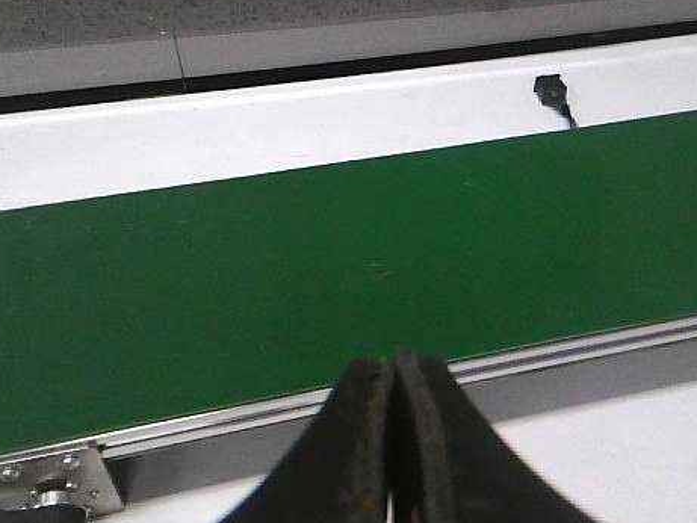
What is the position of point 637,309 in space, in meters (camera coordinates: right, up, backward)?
(0.147, -0.024, -0.372)

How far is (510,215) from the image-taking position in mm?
415

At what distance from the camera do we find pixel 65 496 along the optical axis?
0.35 meters

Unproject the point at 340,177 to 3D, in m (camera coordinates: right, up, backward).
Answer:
(-0.004, 0.049, -0.435)

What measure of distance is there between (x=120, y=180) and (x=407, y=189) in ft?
0.73

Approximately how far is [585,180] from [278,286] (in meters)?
0.19

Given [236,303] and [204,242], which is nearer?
[236,303]

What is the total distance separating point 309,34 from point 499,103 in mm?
163

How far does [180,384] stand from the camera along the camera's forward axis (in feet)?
1.15

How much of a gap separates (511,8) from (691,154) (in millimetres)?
223

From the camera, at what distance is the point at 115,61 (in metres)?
0.57

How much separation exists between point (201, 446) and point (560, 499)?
35.3 centimetres

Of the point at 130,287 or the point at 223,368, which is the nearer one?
the point at 223,368

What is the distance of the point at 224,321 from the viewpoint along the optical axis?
373 millimetres

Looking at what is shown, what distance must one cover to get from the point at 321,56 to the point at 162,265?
282mm

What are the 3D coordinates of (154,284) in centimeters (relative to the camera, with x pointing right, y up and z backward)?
(-9.9, -1.2, -38.7)

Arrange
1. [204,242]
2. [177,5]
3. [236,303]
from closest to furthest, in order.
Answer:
1. [236,303]
2. [204,242]
3. [177,5]

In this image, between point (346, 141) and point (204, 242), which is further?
point (346, 141)

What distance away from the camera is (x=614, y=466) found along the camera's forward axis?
396 millimetres

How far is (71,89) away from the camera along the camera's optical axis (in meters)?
0.59

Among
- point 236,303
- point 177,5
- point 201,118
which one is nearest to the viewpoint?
point 236,303

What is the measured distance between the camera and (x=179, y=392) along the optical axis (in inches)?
13.68

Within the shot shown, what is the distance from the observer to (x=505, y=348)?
0.36 metres
